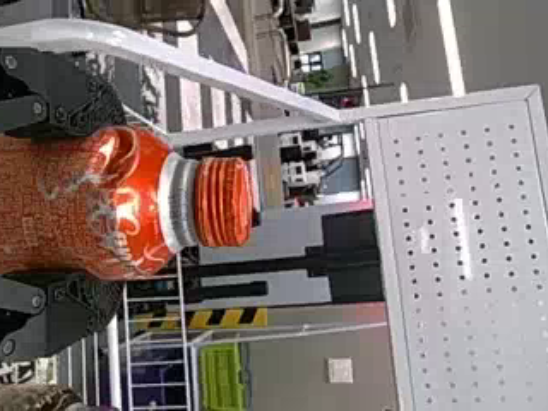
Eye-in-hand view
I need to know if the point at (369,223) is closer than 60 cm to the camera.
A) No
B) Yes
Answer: A) No
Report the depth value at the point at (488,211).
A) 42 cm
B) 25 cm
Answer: A) 42 cm
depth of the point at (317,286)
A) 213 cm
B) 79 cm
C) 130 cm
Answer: A) 213 cm
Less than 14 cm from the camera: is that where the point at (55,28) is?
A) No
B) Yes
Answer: A) No
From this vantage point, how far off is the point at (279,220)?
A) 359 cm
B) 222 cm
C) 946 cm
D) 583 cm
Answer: B) 222 cm
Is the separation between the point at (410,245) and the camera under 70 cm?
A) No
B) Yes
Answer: B) Yes
